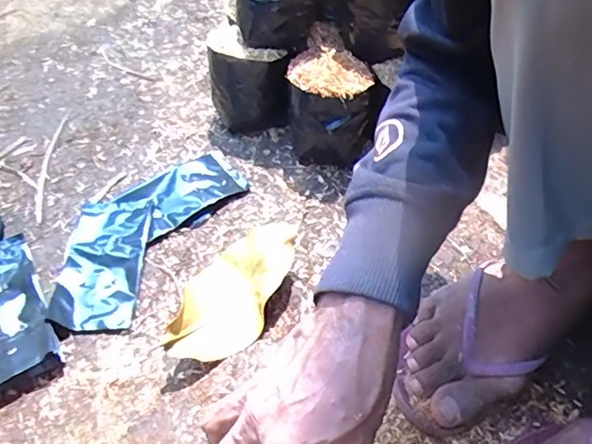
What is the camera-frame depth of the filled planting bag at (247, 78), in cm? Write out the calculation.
Opposite edges: (234, 24), (234, 133)
Real size parallel to the image plane ~ 13.3 cm
Apparent size = 133 - 24 = 109 px
Focal length ~ 530 px
Depth = focal length * real size / apparent size = 530 * 13.3 / 109 = 64.7 cm
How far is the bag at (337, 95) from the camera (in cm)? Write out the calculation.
Opposite edges: (331, 24), (331, 166)
Real size parallel to the image plane ~ 16.9 cm
Apparent size = 166 - 24 = 142 px
Depth = focal length * real size / apparent size = 530 * 16.9 / 142 = 63.1 cm
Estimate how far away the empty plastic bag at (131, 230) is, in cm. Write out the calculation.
Opposite edges: (212, 152), (62, 327)
Real size parallel to the image plane ~ 24.4 cm
Apparent size = sqrt((212 - 62)**2 + (327 - 152)**2) = 230 px
Depth = focal length * real size / apparent size = 530 * 24.4 / 230 = 56.2 cm
